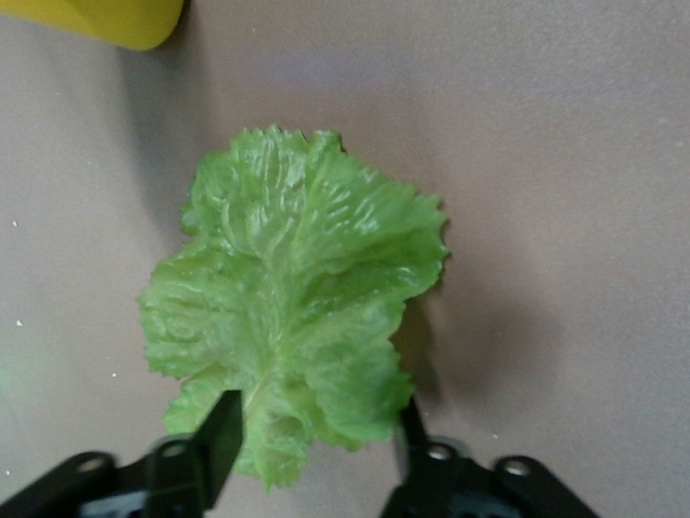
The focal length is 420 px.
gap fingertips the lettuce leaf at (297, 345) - 4 centimetres.
